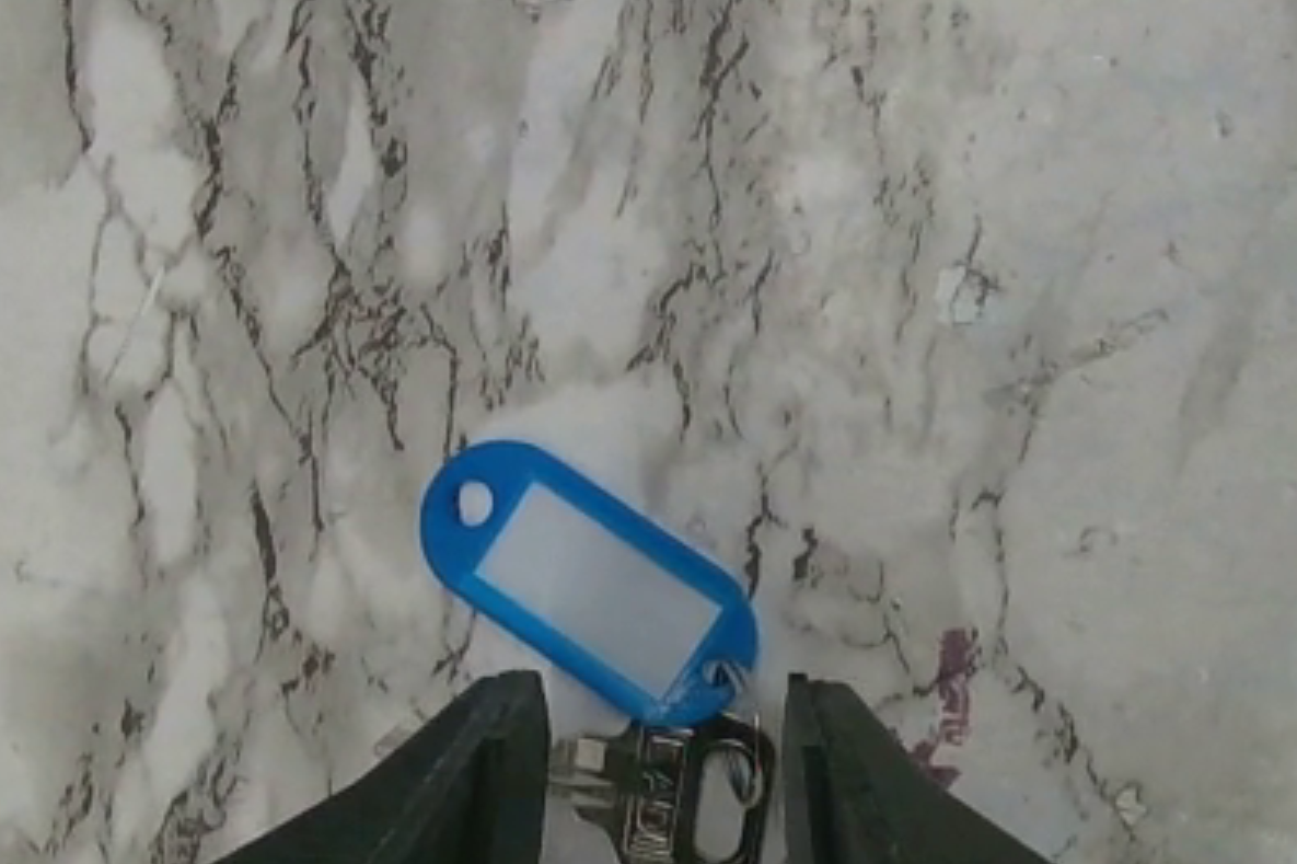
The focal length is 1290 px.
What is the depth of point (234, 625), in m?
0.177
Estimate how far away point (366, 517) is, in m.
0.174
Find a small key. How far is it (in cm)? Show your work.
Pixel: (632, 783)
Edge pixels: (572, 803), (766, 803)
Size in the image = 766 - 572 = 194 px
True size: about 2.6 cm
Distance = focal length * true size / size in the image = 1290 * 2.6 / 194 = 17.3 cm
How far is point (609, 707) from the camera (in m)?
0.169
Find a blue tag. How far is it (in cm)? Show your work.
Pixel: (523, 537)
Edge pixels: (436, 475), (733, 681)
Size in the image = sqrt((733 - 436)^2 + (681 - 475)^2) = 361 px
True size: about 4.8 cm
Distance = focal length * true size / size in the image = 1290 * 4.8 / 361 = 17.2 cm
